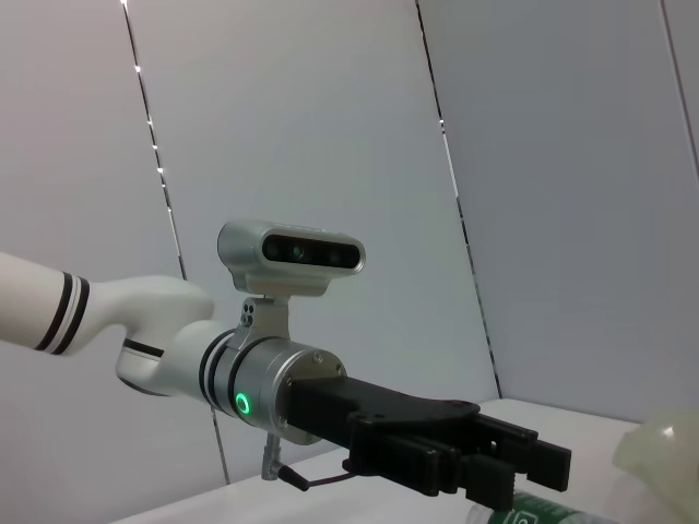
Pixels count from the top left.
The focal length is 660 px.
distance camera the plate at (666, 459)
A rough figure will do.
Approximately 53 cm.
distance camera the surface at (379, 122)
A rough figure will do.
Approximately 94 cm.
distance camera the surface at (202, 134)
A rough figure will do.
Approximately 86 cm.
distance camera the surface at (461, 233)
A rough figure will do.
Approximately 97 cm.
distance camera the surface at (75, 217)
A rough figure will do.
Approximately 80 cm.
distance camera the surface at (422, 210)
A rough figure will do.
Approximately 95 cm.
